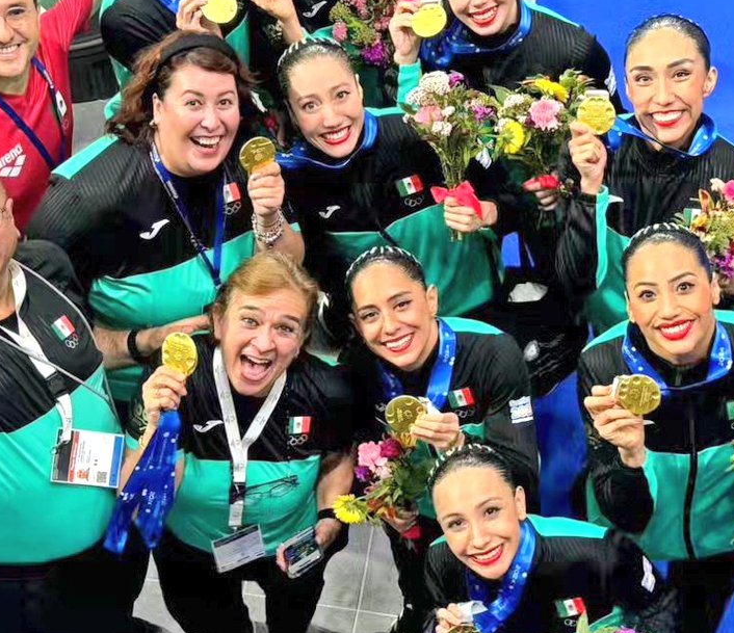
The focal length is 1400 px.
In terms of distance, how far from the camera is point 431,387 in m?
4.42

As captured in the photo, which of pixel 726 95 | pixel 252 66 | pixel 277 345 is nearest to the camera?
pixel 277 345

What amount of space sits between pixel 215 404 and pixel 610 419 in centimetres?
118

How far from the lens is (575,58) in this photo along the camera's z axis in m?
5.21

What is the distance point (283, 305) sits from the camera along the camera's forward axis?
4.19 metres

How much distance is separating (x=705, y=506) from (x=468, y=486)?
96 cm

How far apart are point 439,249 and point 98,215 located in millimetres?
1221

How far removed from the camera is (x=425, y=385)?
4435 millimetres

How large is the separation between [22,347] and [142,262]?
723 mm

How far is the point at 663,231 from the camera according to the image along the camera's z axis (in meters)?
4.36

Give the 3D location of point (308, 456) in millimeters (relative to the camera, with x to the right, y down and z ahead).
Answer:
(-185, 440, 4418)

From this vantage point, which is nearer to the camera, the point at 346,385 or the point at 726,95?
the point at 346,385

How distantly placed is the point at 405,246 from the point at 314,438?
35.1 inches

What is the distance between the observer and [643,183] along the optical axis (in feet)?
16.1

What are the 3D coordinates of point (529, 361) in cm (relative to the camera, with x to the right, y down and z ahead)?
(61, 17, 529)

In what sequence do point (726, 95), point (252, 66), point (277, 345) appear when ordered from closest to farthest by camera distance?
point (277, 345), point (252, 66), point (726, 95)

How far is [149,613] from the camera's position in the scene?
5587mm

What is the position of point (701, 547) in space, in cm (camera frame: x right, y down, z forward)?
(109, 75, 466)

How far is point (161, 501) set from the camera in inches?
169

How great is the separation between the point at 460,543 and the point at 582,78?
1802 millimetres

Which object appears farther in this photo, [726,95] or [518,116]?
[726,95]

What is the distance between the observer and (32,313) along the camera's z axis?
4.15 metres
